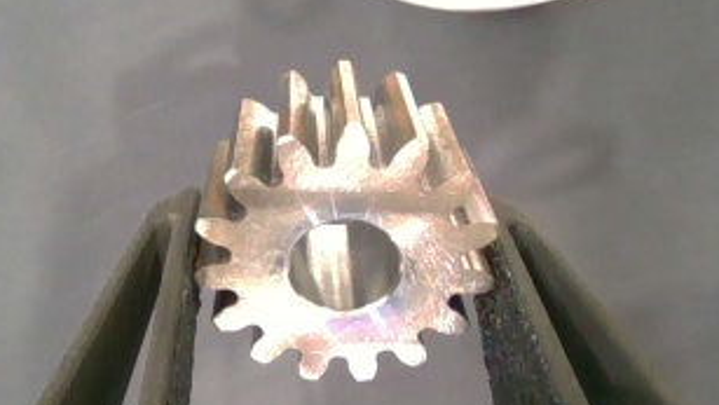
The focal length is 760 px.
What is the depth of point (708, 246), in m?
0.26
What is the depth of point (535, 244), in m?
0.11
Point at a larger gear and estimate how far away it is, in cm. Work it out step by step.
Pixel: (345, 218)
Edge pixels: (200, 282), (473, 169)
Apparent span = √((473 − 200)² + (282 − 169)²) = 295 px
Actual span ≈ 4.0 cm
Depth = focal length × actual span ÷ apparent span = 760 × 4.0 ÷ 295 = 10.3 cm
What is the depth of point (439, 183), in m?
0.10
